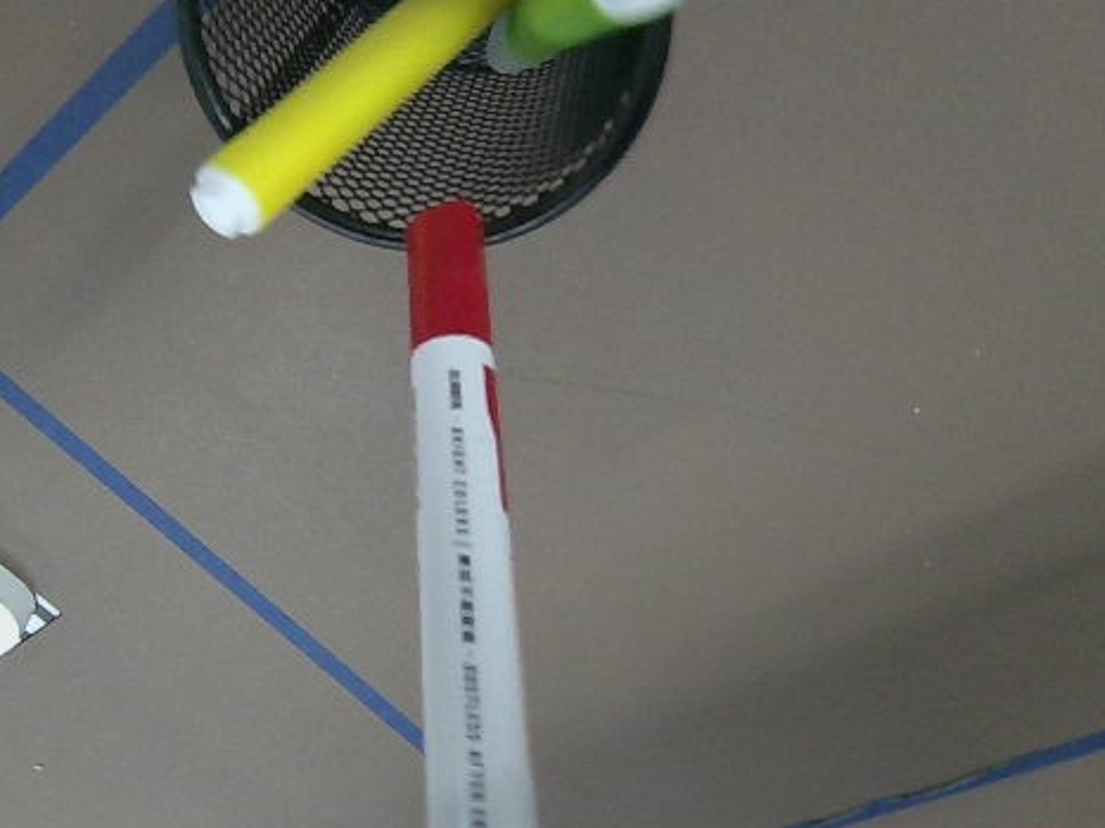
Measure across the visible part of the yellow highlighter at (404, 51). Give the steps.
Physical size ~ 1.2 cm
Opposite edges: (378, 22), (429, 79)
Apparent size = sqrt((429 - 378)**2 + (79 - 22)**2) = 76 px
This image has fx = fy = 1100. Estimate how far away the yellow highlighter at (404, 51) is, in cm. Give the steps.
Distance = focal length * physical size / apparent size = 1100 * 1.2 / 76 = 17.4 cm
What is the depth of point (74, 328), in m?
0.374
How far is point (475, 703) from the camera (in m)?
0.133
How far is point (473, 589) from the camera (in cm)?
14.2
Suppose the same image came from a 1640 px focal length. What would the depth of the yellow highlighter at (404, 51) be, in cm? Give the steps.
Distance = focal length * physical size / apparent size = 1640 * 1.2 / 76 = 25.9 cm
